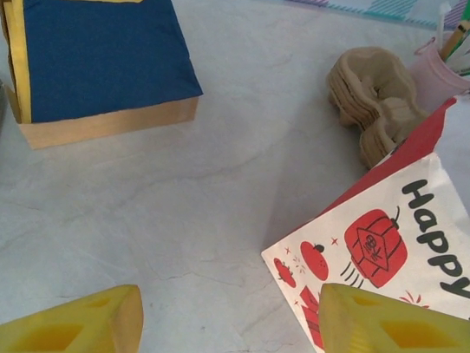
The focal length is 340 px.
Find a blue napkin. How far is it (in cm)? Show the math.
Location: (102, 57)
Edges: (29, 58), (186, 46)
Apparent size = sqrt((186 - 29)**2 + (58 - 46)**2) = 157 px
Actual size ~ 19.7 cm
Distance = focal length * actual size / apparent size = 340 * 19.7 / 157 = 42.7 cm
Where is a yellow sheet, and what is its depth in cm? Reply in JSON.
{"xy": [13, 8], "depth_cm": 43.0}
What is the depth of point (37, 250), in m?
0.361
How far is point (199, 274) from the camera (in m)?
0.387
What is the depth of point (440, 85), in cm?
48.3
